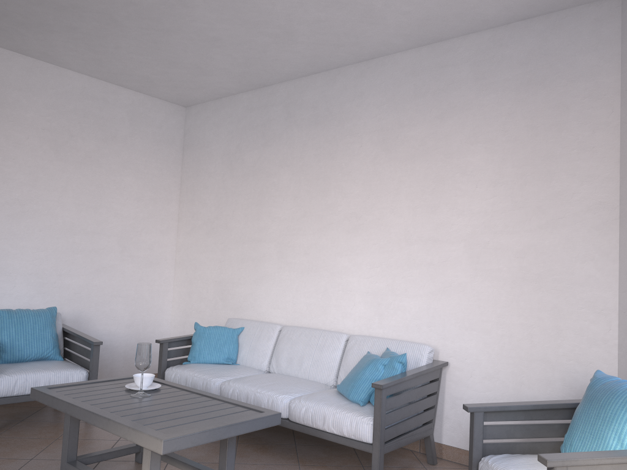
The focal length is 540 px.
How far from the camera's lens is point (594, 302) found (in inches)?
123

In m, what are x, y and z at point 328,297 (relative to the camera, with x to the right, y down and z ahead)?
(0.12, 0.50, 4.36)

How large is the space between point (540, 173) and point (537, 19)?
1002mm

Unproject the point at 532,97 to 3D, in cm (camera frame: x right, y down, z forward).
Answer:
(139, -87, 345)

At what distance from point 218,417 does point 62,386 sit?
1.08m

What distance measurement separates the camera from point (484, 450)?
260 cm

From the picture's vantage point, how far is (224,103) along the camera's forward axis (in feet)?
17.8

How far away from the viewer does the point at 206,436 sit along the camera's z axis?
7.88 feet

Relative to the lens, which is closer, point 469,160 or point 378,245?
point 469,160

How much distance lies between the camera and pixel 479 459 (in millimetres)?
2558

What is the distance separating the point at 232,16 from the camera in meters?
3.68

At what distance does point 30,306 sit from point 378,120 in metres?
3.28

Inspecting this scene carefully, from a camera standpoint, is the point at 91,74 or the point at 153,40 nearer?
the point at 153,40

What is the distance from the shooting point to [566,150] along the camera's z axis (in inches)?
129

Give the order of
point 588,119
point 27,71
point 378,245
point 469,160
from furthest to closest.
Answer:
point 27,71
point 378,245
point 469,160
point 588,119

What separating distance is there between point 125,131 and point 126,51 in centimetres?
107

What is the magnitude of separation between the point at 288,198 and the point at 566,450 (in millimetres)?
3000

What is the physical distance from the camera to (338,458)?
354 centimetres

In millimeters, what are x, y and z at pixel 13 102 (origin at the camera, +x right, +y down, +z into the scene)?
(-2491, -1099, 4503)

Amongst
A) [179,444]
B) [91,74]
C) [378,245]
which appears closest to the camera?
[179,444]

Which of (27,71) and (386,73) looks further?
(27,71)

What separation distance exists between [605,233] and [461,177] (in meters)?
0.97

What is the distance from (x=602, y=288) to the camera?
3.10 meters
